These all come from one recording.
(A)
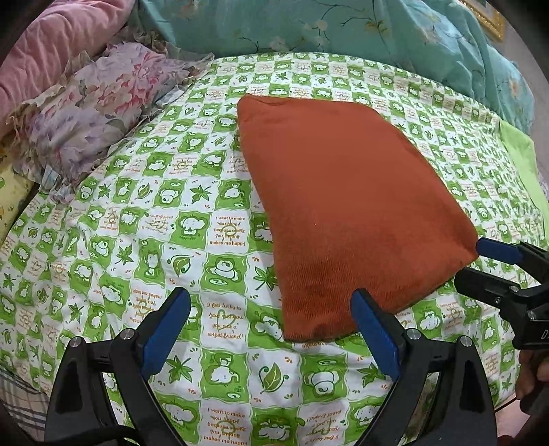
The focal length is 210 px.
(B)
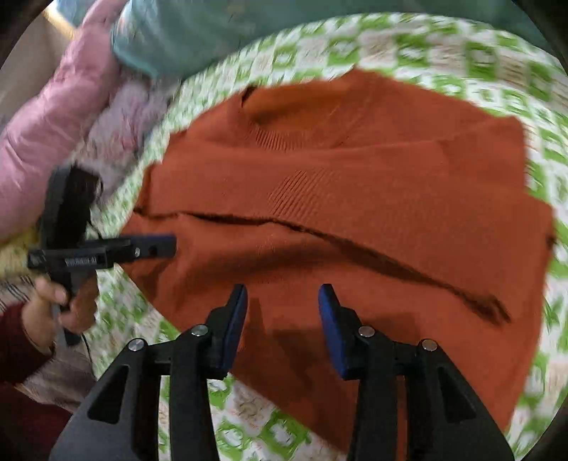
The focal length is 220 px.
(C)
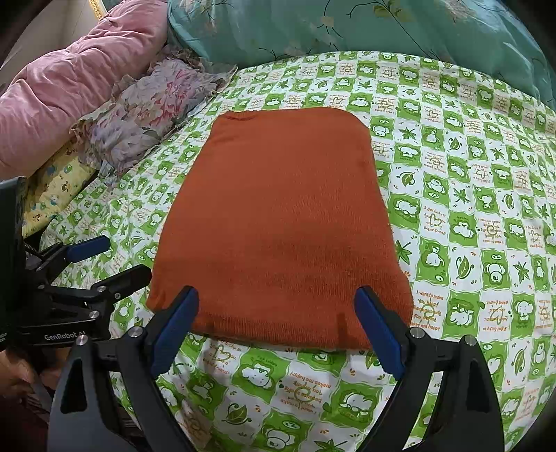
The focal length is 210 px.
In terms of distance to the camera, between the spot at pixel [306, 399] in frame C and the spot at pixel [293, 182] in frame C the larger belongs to the spot at pixel [293, 182] in frame C.
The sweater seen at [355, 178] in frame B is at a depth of 14.5 centimeters.
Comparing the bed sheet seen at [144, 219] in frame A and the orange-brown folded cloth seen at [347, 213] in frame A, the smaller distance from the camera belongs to the orange-brown folded cloth.
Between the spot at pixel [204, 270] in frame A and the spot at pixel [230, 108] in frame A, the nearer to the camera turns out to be the spot at pixel [204, 270] in frame A.
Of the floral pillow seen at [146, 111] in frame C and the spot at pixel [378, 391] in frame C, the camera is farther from the floral pillow seen at [146, 111] in frame C.
